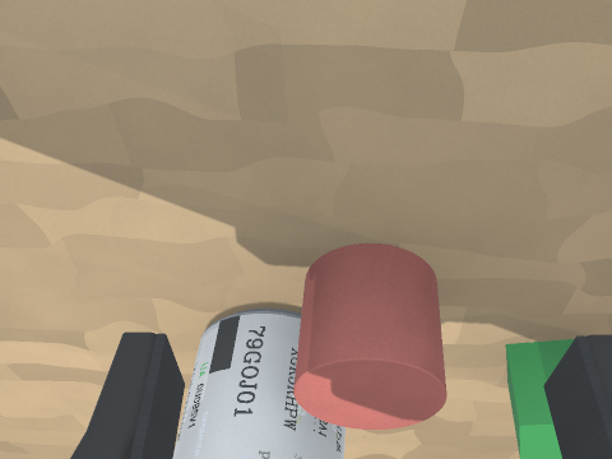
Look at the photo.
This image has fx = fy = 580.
estimated depth of the cylinder near column 370, row 339 = 15 cm.
sensor-to-spot at column 158, row 84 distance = 13 cm.
the spot at column 501, row 384 distance from viewpoint = 22 cm.
the spot at column 170, row 86 camera range = 13 cm.
